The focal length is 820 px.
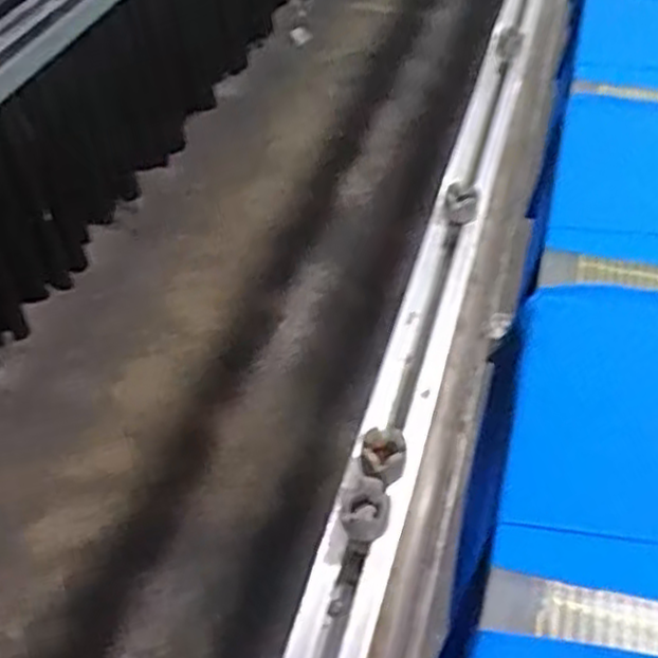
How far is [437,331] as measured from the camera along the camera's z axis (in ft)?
2.374

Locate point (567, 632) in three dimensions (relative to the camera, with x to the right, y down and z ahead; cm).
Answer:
(16.7, 21.2, 56.3)

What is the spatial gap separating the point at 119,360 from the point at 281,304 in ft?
1.216

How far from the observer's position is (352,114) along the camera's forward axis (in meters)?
2.387

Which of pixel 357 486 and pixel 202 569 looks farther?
pixel 202 569

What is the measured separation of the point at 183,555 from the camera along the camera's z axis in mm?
1447

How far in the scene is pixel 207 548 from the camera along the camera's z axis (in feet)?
4.772

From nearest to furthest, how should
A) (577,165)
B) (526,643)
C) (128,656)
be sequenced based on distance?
(526,643), (577,165), (128,656)

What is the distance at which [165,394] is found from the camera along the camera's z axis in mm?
1711

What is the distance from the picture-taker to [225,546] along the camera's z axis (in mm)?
1455

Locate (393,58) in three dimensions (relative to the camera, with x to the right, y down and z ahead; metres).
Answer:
(0.176, -0.737, 2.262)

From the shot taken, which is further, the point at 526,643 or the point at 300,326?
the point at 300,326

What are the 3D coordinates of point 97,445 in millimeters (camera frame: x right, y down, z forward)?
(-452, 230, 1620)

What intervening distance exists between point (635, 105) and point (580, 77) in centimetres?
7.6

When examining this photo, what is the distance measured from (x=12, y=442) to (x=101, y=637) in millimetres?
577

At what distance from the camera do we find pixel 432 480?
64.0 centimetres

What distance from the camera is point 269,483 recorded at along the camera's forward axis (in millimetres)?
1546

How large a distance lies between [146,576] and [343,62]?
1.405m

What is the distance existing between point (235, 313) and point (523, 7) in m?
0.874

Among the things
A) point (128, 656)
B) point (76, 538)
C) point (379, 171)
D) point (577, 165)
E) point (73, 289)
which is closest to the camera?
point (577, 165)

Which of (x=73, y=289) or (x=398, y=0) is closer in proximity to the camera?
(x=73, y=289)

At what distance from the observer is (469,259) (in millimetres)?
795

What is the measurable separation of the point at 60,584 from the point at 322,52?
61.59 inches
